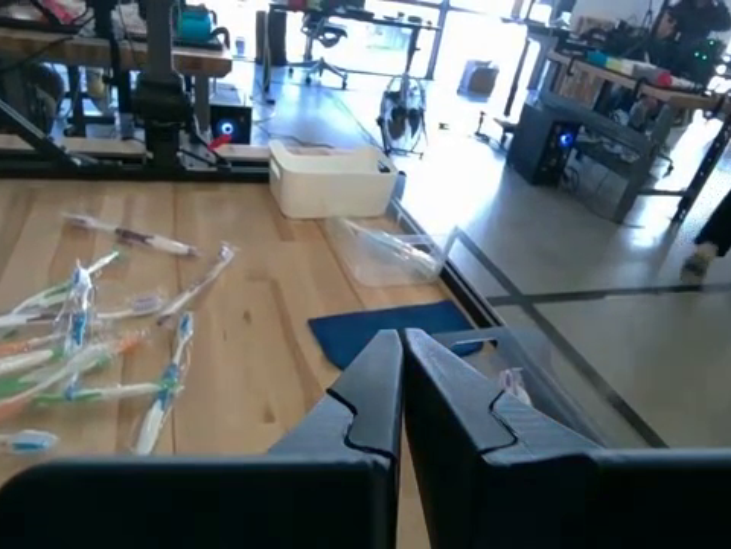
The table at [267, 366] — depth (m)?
about 0.503 m
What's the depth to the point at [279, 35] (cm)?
about 436.3 cm
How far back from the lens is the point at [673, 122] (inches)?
about 115.5 in
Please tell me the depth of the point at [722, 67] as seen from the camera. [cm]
about 304.4 cm
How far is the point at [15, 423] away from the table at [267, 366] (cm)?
about 21.4 cm
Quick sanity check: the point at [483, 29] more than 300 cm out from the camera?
yes
